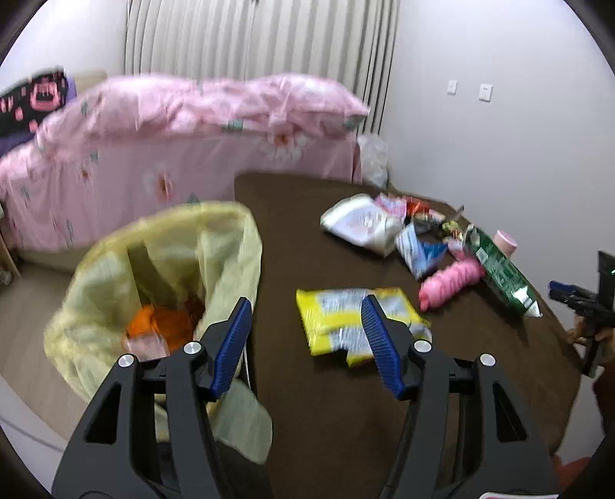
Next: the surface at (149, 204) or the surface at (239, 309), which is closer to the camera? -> the surface at (239, 309)
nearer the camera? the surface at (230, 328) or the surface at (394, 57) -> the surface at (230, 328)
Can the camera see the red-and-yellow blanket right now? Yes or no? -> no
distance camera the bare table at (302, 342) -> I can't find the bare table in this picture.
